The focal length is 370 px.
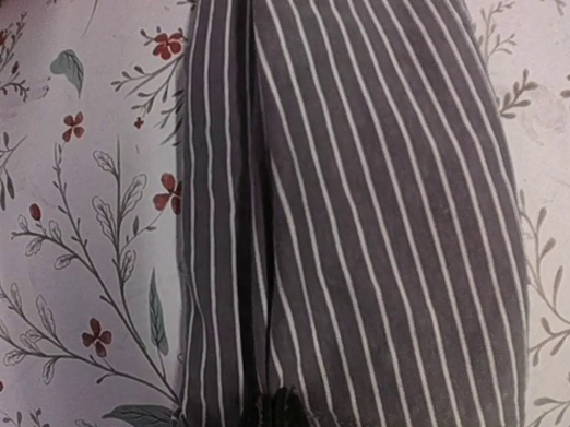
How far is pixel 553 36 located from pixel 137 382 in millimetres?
207

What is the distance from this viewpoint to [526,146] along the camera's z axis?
10.9cm

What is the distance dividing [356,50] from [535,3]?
8.3cm

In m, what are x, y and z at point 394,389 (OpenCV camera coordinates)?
(0.036, 0.056, 0.107)

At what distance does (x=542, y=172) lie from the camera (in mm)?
107

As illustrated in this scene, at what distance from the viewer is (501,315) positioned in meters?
0.103

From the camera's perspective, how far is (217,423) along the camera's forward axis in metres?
0.113

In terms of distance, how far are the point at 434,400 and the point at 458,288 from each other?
0.124 ft

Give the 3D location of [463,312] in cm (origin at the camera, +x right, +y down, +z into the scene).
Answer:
(5.6, 3.1, 10.5)

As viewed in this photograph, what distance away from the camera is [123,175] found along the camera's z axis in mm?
125

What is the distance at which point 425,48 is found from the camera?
113mm

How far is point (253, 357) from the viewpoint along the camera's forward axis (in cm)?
11.3

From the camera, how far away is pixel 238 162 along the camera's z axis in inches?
4.64

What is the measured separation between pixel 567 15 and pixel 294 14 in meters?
0.114

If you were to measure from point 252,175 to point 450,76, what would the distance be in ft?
0.244

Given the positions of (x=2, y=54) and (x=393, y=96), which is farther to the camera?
(x=2, y=54)

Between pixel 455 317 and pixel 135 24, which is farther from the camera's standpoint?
pixel 135 24

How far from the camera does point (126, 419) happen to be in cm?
11.9

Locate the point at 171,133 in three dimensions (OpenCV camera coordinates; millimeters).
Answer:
(-39, -28, 124)

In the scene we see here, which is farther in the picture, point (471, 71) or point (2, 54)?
point (2, 54)

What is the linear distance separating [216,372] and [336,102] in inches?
3.80
